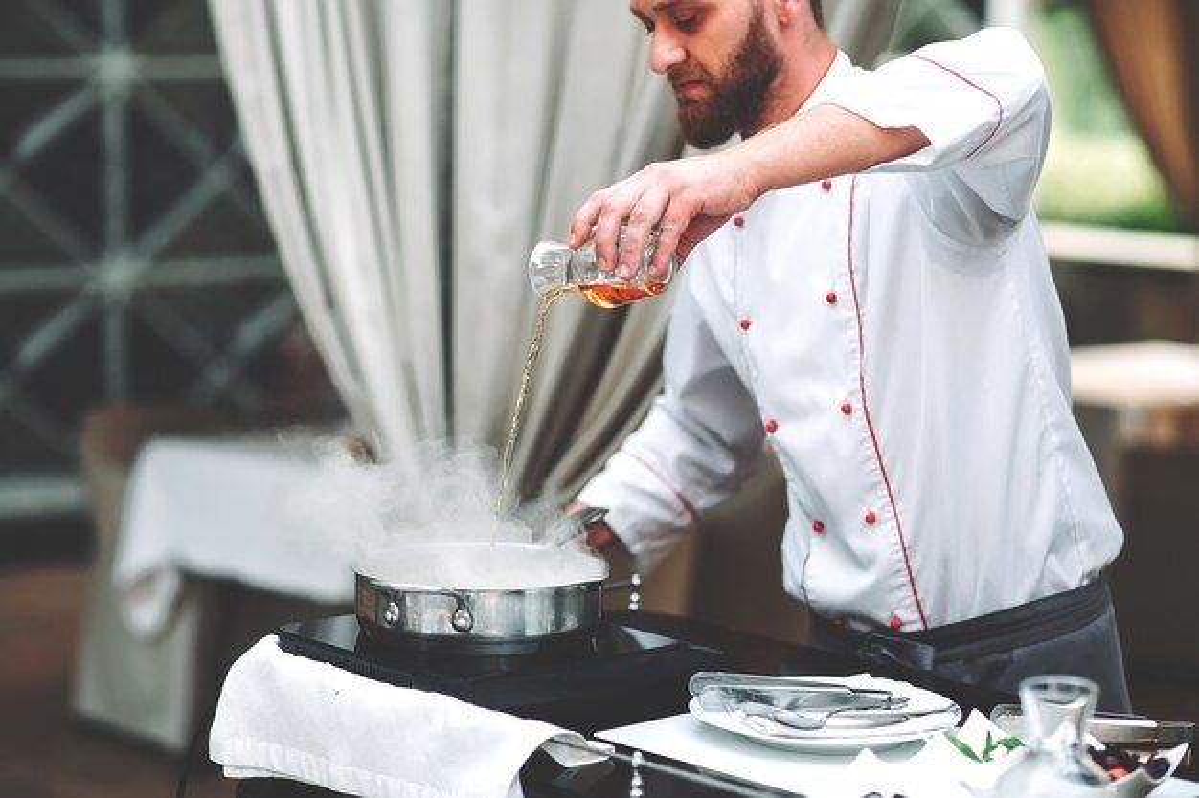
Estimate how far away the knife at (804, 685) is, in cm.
265.3
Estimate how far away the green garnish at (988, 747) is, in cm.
245.1
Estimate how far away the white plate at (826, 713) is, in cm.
251.1
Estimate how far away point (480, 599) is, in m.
2.675
